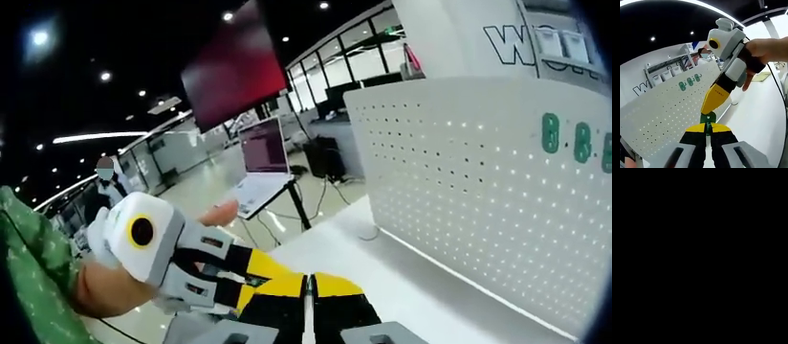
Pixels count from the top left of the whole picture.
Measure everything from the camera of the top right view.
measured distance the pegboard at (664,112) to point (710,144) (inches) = 10.9
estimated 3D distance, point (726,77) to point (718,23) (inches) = 4.6
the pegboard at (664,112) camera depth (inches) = 12.1
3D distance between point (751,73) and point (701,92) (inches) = 12.4
